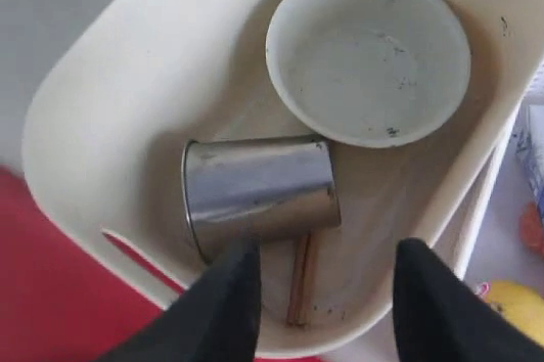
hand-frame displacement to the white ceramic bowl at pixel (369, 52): 3 centimeters right / 0 centimeters up / 26 centimeters forward
